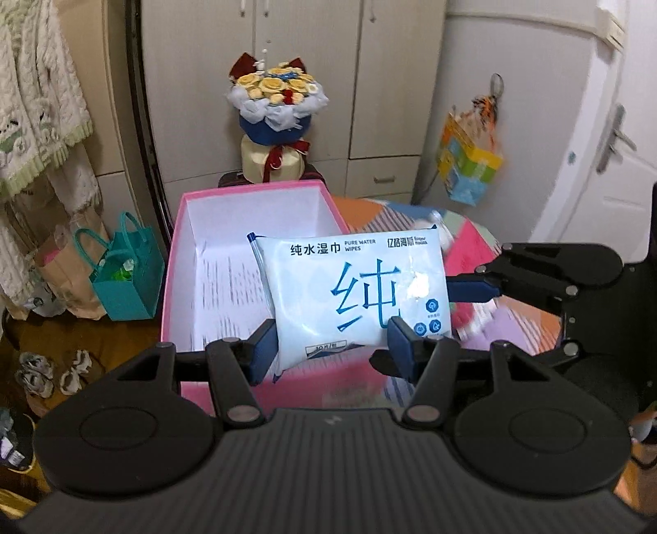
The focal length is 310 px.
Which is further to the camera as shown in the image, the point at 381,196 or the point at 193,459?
the point at 381,196

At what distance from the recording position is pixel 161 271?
103.5 cm

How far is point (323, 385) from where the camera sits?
0.781ft

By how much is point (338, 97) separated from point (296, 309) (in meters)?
0.995

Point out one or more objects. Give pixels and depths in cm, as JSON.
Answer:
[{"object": "single pink box", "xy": [172, 262], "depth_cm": 29.8}]

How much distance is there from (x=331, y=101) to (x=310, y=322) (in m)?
0.992

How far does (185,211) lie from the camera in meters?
0.386

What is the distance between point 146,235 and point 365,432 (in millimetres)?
1115

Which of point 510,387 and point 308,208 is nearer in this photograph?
point 510,387

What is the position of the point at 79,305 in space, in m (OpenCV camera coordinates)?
(-0.912, 0.189, 0.820)

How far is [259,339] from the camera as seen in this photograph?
0.124 metres

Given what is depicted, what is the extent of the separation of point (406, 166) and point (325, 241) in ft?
3.942

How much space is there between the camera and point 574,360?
9.6cm

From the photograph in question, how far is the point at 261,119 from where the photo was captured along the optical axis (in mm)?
673

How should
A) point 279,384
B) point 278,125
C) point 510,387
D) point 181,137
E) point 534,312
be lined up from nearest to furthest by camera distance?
1. point 510,387
2. point 279,384
3. point 534,312
4. point 278,125
5. point 181,137

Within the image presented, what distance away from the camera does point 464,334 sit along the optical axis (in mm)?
361

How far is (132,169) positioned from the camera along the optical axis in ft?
3.230

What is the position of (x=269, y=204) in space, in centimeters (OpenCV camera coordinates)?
(-8.9, -7.2, 43.6)
